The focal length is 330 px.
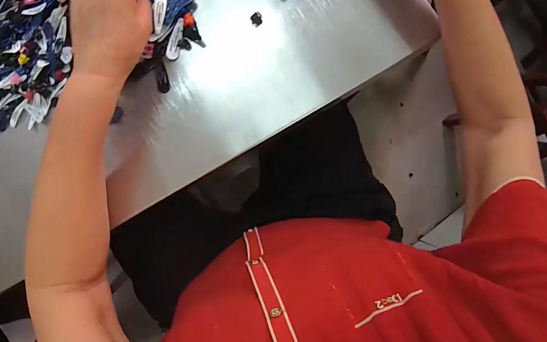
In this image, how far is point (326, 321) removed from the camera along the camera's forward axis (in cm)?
24.8

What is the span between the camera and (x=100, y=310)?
0.265 metres

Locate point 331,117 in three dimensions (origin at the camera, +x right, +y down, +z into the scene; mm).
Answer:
(90, -81, 500)

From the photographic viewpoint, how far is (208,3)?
3.359ft

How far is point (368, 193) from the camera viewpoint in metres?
0.489

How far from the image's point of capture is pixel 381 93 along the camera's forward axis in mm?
1098

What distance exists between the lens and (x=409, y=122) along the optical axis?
1.112 metres

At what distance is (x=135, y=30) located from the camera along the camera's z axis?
26.2 cm

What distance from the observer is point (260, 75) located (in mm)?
1068

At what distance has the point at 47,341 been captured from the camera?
0.211 m

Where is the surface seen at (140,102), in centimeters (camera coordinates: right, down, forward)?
(-14.2, -7.4, 33.3)

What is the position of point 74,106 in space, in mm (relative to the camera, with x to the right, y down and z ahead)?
(-167, -56, 244)
